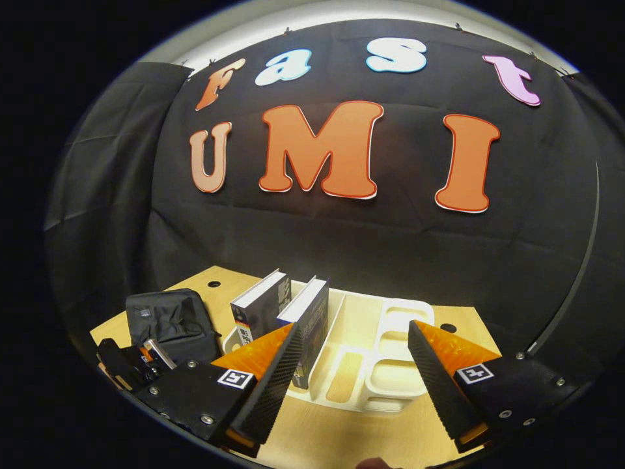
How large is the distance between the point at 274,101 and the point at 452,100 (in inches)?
19.49

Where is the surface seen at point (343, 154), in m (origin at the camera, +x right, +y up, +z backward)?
(0.071, 0.230, -0.484)

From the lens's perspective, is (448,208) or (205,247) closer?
(448,208)

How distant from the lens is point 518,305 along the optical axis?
1.320 ft

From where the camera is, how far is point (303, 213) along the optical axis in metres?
0.597

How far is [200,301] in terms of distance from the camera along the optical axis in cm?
52.5

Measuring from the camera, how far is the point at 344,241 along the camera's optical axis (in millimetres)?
581

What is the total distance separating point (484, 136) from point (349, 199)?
16.14 inches

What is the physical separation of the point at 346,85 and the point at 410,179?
0.343 metres

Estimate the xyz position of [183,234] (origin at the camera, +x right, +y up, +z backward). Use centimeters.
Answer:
(-65.4, 0.7, -90.6)

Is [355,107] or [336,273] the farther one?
[336,273]

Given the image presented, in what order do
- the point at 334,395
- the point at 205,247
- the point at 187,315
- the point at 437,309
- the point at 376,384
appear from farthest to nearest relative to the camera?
the point at 205,247, the point at 437,309, the point at 187,315, the point at 334,395, the point at 376,384

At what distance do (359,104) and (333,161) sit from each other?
0.621ft

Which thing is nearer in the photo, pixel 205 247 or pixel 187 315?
pixel 187 315

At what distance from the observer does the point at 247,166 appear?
613 millimetres

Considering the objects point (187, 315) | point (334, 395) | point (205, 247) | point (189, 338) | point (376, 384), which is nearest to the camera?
point (376, 384)

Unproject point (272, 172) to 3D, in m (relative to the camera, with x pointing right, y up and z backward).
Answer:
(-0.122, 0.203, -0.583)

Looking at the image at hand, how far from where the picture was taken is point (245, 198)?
0.662 metres

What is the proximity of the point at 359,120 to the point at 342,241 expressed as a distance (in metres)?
0.373

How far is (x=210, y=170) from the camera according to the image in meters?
0.692

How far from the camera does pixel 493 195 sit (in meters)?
0.367

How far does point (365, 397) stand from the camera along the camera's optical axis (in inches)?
7.21

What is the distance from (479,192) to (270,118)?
2.038ft
